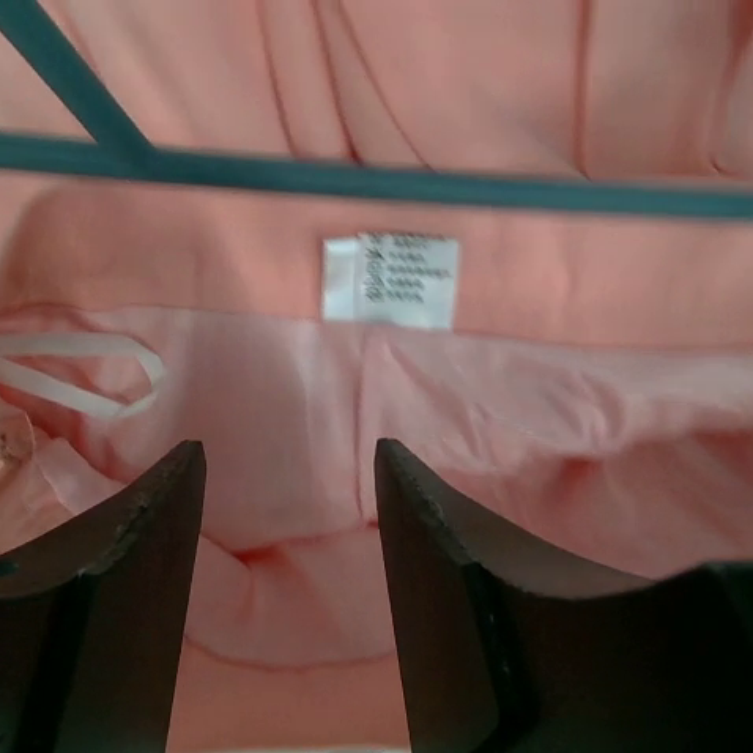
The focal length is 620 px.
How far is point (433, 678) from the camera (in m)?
0.090
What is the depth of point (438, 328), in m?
0.215
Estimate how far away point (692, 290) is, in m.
0.211
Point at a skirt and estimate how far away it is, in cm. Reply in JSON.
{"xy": [542, 95], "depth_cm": 19.6}
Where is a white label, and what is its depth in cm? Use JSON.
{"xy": [389, 279], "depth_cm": 20.6}
